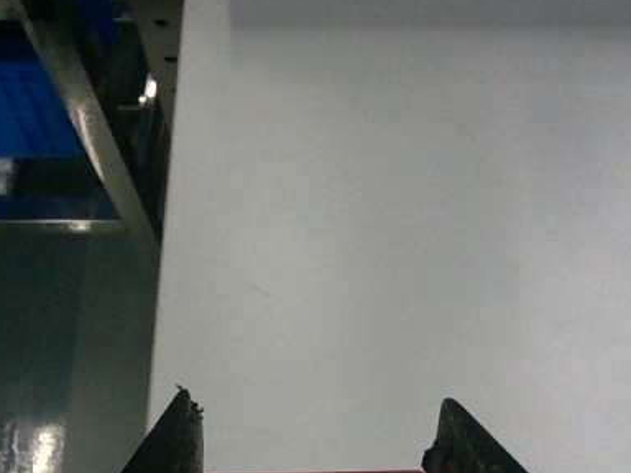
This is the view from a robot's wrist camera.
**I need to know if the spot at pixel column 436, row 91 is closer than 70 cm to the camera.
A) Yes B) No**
A

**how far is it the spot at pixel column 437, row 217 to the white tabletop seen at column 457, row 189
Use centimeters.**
2.1 cm

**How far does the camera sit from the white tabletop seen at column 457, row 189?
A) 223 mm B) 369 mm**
B

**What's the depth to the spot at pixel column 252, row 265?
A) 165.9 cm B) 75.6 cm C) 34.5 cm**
C

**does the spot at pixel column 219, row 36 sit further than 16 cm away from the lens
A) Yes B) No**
A

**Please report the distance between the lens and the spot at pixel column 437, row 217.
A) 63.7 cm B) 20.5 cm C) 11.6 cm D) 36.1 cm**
D

